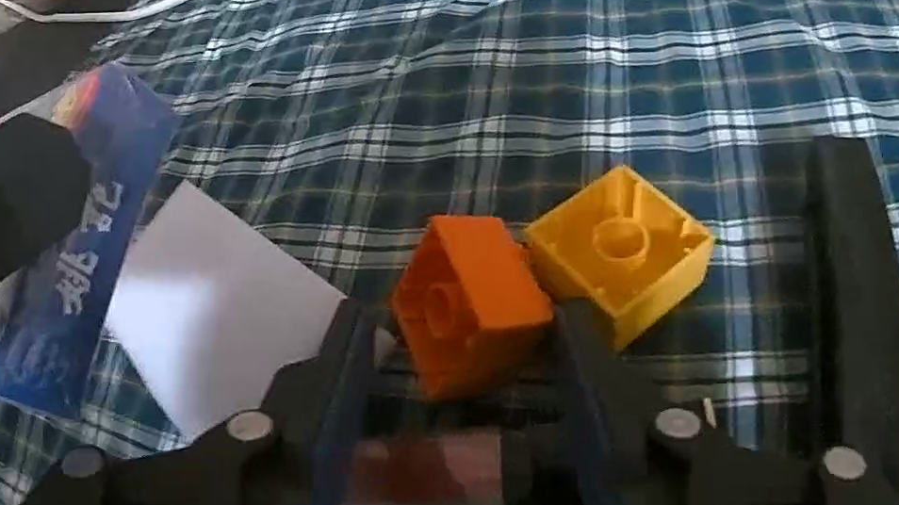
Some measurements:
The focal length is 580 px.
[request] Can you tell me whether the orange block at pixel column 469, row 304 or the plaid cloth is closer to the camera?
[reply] the orange block
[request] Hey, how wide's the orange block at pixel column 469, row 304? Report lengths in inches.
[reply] 1.3 inches
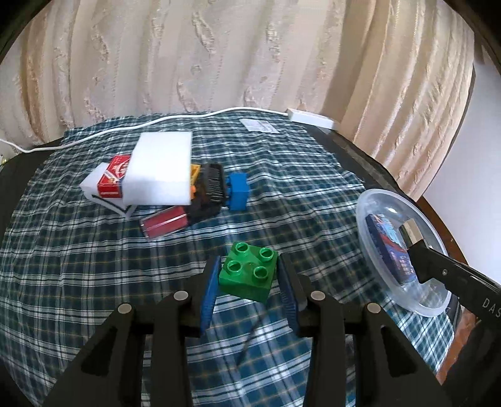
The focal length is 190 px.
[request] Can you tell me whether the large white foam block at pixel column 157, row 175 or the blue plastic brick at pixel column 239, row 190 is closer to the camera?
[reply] the large white foam block
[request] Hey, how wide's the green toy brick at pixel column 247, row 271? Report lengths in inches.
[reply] 1.2 inches
